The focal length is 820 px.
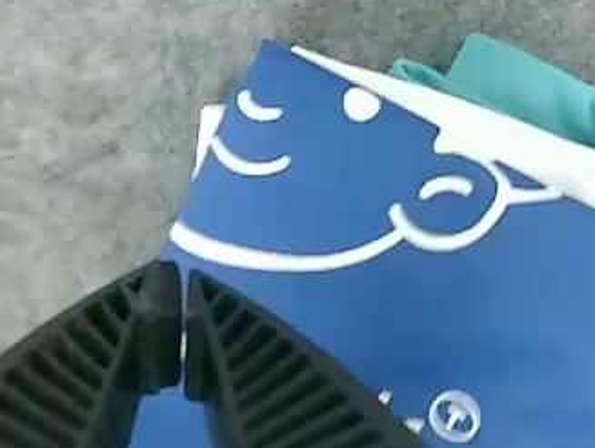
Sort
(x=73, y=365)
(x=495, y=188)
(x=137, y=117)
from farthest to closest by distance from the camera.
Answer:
(x=137, y=117) → (x=495, y=188) → (x=73, y=365)

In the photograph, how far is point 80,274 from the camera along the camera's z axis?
0.242 meters

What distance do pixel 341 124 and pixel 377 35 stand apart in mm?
58

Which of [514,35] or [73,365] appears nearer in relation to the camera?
[73,365]

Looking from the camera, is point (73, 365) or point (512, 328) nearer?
point (73, 365)

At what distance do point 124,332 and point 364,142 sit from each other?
96mm

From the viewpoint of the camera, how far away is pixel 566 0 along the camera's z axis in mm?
250

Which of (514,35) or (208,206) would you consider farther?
(514,35)

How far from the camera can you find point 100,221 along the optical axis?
0.240 m

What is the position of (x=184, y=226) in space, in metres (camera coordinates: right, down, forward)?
(-0.029, 0.001, 0.207)

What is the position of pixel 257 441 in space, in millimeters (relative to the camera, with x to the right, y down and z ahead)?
(-5, 25, 96)

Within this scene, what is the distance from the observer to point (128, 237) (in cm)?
24.2

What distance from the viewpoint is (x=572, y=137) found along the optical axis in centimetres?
23.4

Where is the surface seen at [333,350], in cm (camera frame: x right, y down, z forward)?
(0.9, 3.1, 21.0)

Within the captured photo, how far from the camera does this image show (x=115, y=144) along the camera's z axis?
0.236 meters

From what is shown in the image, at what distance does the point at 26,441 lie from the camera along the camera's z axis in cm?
9.2

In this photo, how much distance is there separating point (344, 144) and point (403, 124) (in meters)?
0.015

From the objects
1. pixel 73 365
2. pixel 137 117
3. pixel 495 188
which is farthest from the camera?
pixel 137 117

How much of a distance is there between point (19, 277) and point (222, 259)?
7.2 centimetres

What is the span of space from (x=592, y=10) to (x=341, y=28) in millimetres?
77

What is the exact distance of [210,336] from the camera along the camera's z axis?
0.381ft

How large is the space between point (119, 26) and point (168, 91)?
0.024m

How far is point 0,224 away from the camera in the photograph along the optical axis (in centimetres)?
23.6
